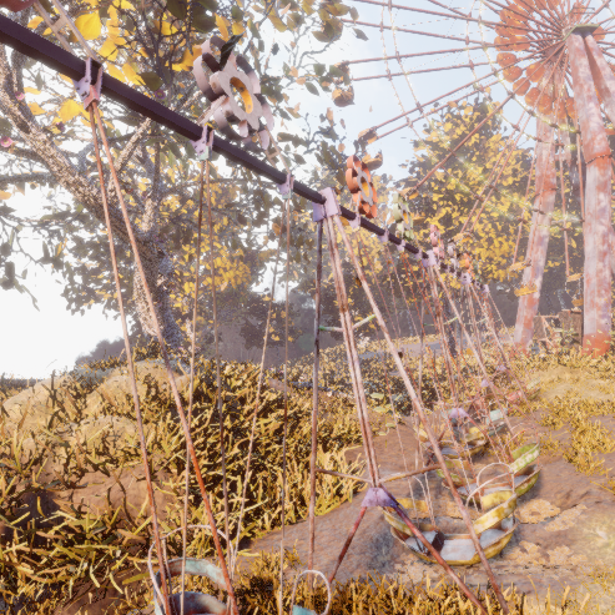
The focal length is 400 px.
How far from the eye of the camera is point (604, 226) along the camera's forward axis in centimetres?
2914

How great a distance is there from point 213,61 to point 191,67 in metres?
16.9

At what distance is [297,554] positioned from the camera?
24.1 ft

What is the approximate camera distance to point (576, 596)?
4.87 m

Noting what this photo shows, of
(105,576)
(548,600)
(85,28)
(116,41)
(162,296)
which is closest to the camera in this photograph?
(548,600)

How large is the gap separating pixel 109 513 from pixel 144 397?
4850mm

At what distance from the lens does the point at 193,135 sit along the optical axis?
3957 mm

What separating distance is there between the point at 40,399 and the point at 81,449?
460 cm

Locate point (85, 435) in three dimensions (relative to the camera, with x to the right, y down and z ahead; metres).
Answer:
(-5.37, 3.17, 9.87)

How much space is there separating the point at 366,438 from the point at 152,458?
6440mm

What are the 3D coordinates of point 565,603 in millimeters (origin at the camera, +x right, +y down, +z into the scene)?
(3242, 3711, 4543)

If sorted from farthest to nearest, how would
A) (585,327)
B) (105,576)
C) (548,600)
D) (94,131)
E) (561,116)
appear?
(561,116) > (585,327) > (105,576) > (548,600) > (94,131)

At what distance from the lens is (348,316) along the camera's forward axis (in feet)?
19.2

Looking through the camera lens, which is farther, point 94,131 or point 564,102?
point 564,102

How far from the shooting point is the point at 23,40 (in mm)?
2755

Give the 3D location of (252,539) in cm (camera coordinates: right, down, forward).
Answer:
(-123, 531, 882)

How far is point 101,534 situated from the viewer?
26.3ft

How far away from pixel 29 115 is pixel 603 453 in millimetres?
20601

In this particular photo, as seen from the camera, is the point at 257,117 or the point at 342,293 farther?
the point at 342,293

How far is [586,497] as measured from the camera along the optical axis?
7684 mm

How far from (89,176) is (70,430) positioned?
30.3ft

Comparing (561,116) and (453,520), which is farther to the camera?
(561,116)

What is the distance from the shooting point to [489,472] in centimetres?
1018
